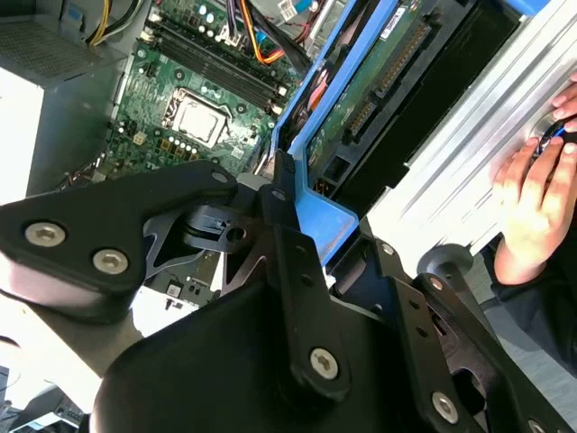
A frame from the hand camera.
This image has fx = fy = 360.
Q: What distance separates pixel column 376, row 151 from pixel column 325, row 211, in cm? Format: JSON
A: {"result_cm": 2.9}
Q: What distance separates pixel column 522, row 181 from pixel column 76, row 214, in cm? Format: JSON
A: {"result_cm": 47.7}
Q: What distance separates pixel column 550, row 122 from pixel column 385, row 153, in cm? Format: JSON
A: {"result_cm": 39.9}
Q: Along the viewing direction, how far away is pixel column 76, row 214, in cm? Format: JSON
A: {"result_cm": 7.2}
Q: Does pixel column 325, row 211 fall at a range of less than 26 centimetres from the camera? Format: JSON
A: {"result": true}
